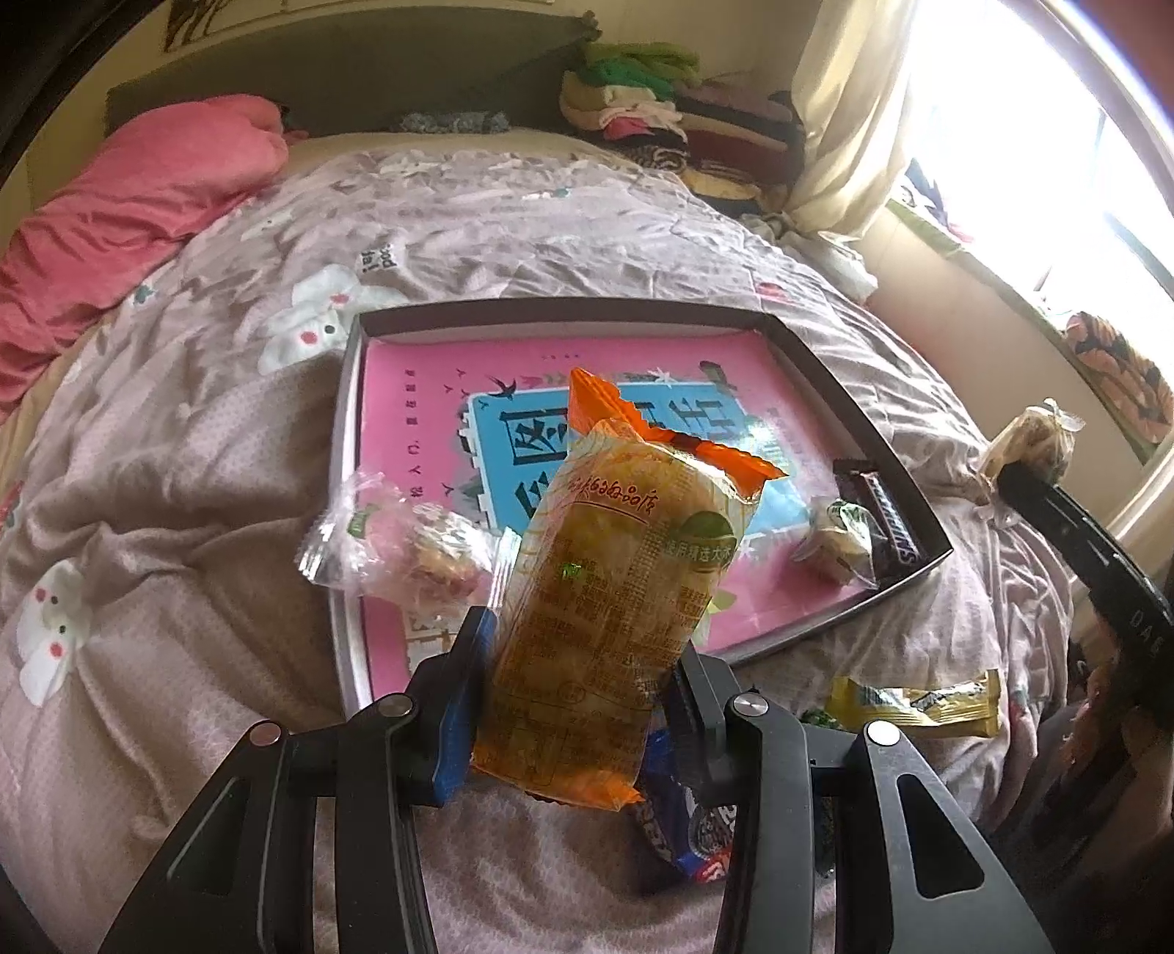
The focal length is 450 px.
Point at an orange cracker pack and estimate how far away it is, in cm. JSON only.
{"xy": [624, 588], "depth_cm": 8.6}
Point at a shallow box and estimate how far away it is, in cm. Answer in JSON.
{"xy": [816, 384], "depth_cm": 28.8}
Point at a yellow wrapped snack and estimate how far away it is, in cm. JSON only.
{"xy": [918, 701], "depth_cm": 16.3}
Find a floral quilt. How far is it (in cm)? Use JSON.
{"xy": [221, 588], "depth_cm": 15.1}
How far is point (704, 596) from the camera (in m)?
0.088
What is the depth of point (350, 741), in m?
0.063
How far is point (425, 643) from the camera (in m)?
0.156
